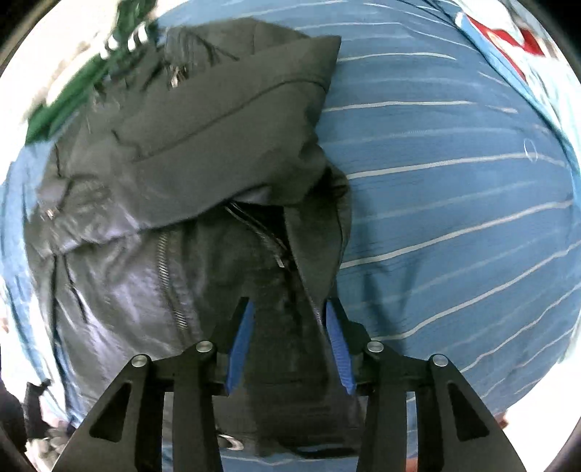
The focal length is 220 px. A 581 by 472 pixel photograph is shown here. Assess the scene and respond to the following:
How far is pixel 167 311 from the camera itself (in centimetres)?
16.6

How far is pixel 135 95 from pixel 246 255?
0.800 ft

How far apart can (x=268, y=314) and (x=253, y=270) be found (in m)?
0.03

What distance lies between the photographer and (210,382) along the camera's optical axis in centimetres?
6.5

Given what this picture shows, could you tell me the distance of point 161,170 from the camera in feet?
0.48

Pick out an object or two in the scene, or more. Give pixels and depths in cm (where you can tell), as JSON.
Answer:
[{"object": "green cloth", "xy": [69, 98]}, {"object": "blue striped bedspread", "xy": [454, 182]}, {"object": "zipper", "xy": [163, 264], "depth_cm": 16.2}, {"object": "black leather jacket", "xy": [174, 203], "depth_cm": 14.9}]

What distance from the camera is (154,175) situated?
147 mm

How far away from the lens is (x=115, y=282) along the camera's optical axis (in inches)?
6.73

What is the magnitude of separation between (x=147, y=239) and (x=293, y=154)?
13.6 cm

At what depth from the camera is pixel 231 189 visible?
14.2cm

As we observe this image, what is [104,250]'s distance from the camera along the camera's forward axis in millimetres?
170

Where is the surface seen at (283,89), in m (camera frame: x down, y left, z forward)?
(-0.111, 0.002, 0.134)

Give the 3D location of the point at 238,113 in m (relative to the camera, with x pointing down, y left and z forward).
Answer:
(-0.093, 0.034, 0.137)

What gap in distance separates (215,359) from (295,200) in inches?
4.21

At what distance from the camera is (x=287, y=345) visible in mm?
156
